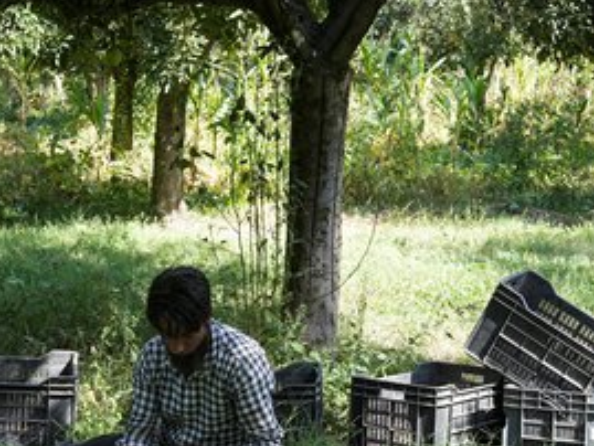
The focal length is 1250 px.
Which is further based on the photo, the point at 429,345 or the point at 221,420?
the point at 429,345

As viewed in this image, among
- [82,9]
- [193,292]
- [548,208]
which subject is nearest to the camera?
[193,292]

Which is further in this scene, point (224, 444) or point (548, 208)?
point (548, 208)

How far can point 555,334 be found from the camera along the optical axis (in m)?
5.31

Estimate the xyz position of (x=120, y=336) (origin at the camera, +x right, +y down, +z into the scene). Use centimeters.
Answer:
(-97, 62, 679)

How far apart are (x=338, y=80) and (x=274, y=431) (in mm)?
2566

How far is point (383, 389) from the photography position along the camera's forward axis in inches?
210

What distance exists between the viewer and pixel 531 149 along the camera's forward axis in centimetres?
1640

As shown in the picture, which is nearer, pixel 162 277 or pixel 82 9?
pixel 162 277

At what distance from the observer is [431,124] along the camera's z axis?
18.0 meters

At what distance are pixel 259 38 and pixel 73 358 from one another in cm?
686

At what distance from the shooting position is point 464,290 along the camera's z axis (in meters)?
8.39

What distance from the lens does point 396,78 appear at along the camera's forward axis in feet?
56.5

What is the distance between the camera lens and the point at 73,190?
13.4 m

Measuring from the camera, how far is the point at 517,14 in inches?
670

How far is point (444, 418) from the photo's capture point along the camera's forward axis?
524cm

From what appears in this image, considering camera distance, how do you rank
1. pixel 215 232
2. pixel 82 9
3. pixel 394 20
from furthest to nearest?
pixel 394 20, pixel 215 232, pixel 82 9

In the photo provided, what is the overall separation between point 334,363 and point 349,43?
1648 millimetres

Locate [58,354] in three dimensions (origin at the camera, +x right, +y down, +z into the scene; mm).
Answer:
(-1137, 626, 5896)

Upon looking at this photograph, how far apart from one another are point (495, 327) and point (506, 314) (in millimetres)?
76

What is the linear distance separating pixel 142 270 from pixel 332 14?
3.08 m

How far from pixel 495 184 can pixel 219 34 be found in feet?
26.4

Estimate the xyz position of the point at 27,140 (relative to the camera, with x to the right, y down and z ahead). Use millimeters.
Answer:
(-3465, -1066, 15963)
